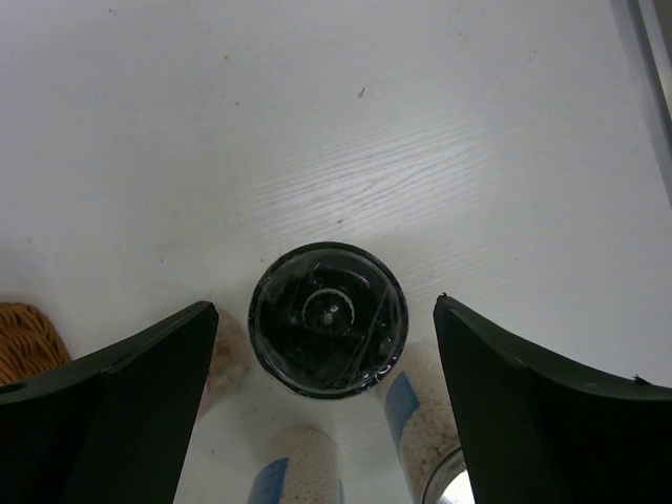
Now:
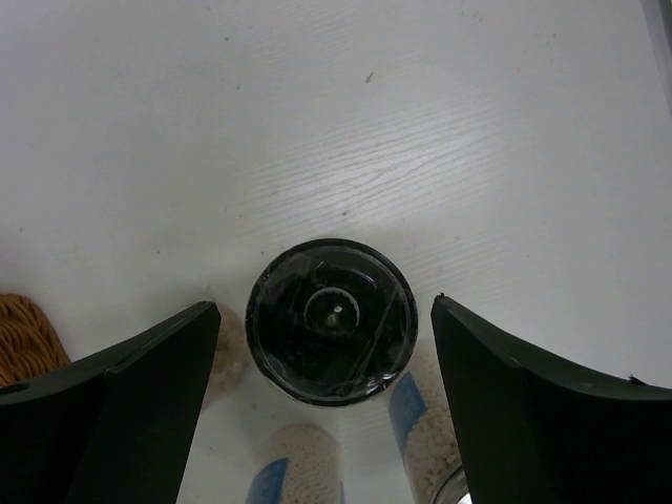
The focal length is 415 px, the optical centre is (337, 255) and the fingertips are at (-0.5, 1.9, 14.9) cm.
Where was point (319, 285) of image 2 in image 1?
[316, 285]
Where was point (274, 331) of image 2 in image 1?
[275, 329]
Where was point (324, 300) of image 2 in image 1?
[321, 300]
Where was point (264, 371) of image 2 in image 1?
[265, 366]
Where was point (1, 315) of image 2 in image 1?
[11, 323]
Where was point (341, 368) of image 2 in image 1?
[338, 362]
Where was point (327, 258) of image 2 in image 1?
[323, 260]
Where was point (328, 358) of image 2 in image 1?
[325, 353]
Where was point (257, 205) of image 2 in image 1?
[256, 214]
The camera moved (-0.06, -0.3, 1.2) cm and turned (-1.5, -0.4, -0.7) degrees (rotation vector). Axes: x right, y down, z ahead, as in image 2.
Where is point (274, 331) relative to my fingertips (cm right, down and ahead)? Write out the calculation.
Same point in image 1: (275, 329)
Lens distortion: small
With the camera's turn undone = (275, 329) rotated by (1.5, 0.4, 0.7) degrees = (277, 317)
Disparity in y = 317 - 331 = -14 px
Pixels from centre = 317 - 255 = 62 px
Depth = (focal length · move down - pixels from centre · move ahead) / disparity = (415 · (-0.3) - 62 · 1.2) / (-14) = (-124.5 - 74.4) / (-14) = -198.9 / (-14) = 14.2 cm
Right of the camera = (x - centre x) · depth / focal length = (274 - 337) · 14.2 / 415 = -2.2 cm
Down from the camera = (y - centre y) · depth / focal length = (331 - 255) · 14.2 / 415 = 2.6 cm
Offset = (right, down, depth) - fingertips = (-2.2, 2.6, 14.2) - (-0.5, 1.9, 14.9) = (-1.7, 0.7, -0.7) cm
Between the fingers? yes
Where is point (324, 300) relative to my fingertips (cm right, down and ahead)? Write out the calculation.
Same point in image 1: (321, 300)
Lens distortion: small
With the camera's turn undone = (321, 300) rotated by (1.5, 0.4, 0.7) degrees = (323, 289)
Disparity in y = 289 - 300 = -11 px
Pixels from centre = 289 - 255 = 34 px
Depth = (focal length · move down - pixels from centre · move ahead) / disparity = (415 · (-0.3) - 34 · 1.2) / (-11) = (-124.5 - 40.8) / (-11) = -165.3 / (-11) = 15.0 cm
Right of the camera = (x - centre x) · depth / focal length = (324 - 337) · 15.0 / 415 = -0.5 cm
Down from the camera = (y - centre y) · depth / focal length = (300 - 255) · 15.0 / 415 = 1.6 cm
Offset = (right, down, depth) - fingertips = (-0.5, 1.6, 15.0) - (-0.5, 1.9, 14.9) = (0.0, -0.3, 0.1) cm
Between the fingers? yes
